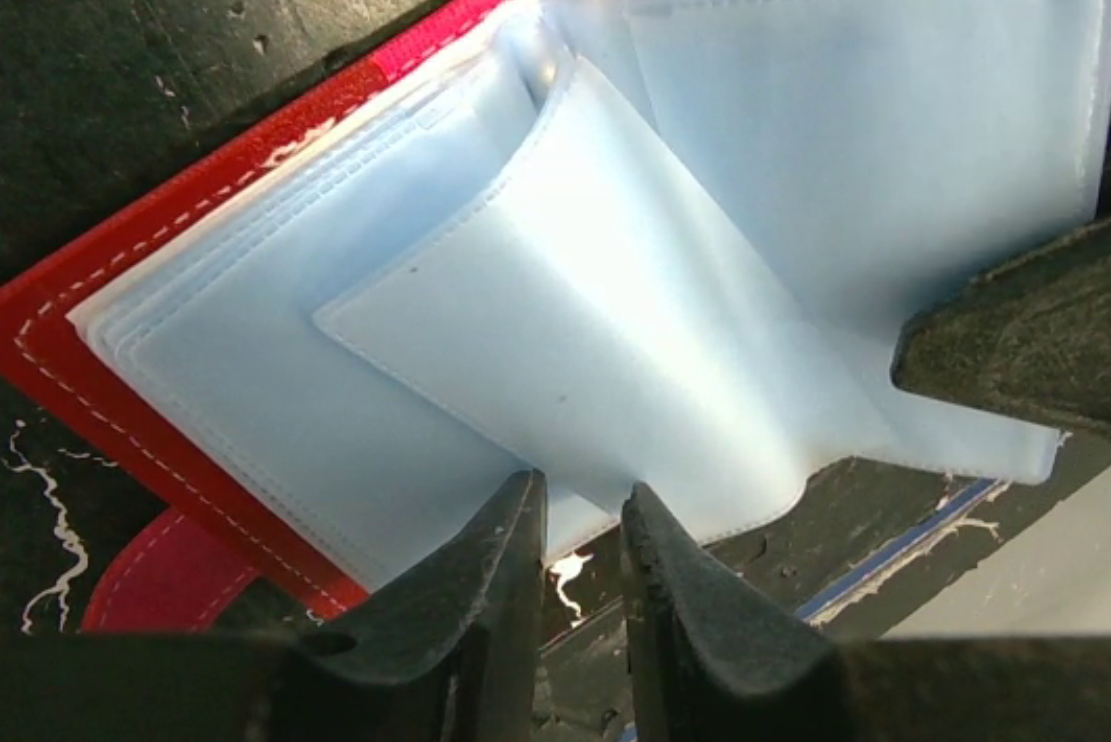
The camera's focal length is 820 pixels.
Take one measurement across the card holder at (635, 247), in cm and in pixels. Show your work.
Actual size ~ 12.7 cm
Edges: (94, 351), (1095, 194)
Size in pixels = sqrt((1095 - 94)**2 + (351 - 194)**2) = 1013 px
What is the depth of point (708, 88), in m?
0.105
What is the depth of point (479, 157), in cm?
10.9
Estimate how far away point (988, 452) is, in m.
0.136
